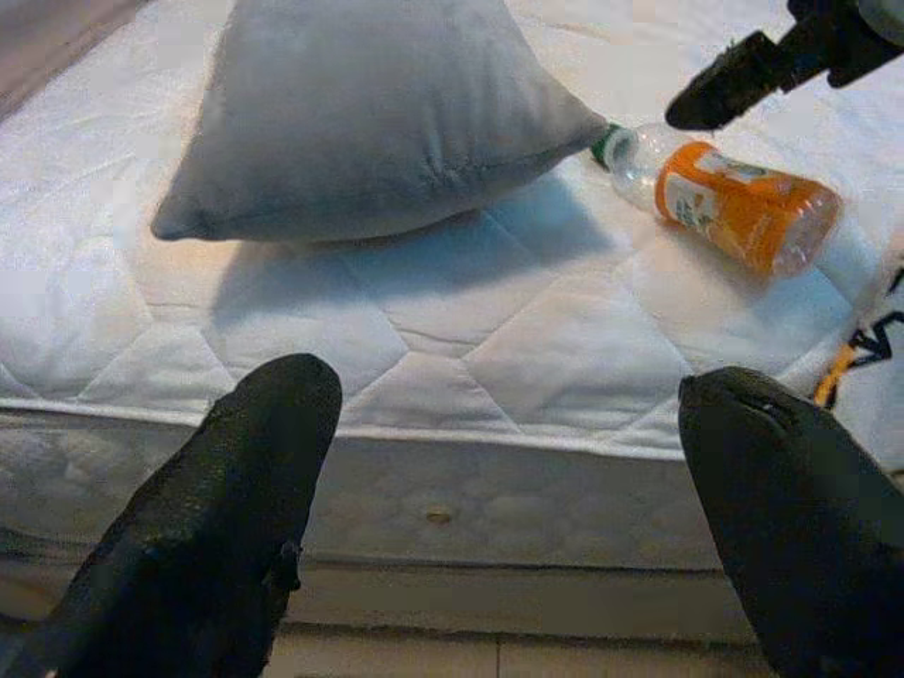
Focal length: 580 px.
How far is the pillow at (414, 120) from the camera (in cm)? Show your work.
True size ≈ 23.0 cm
Edge pixels: (198, 120), (602, 120)
Apparent size = 602 - 198 = 404 px
Distance from the camera = focal length × true size / apparent size = 580 × 23.0 / 404 = 33.0 cm
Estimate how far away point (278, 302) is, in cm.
39.1
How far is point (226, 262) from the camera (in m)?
0.411
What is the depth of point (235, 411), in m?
0.077
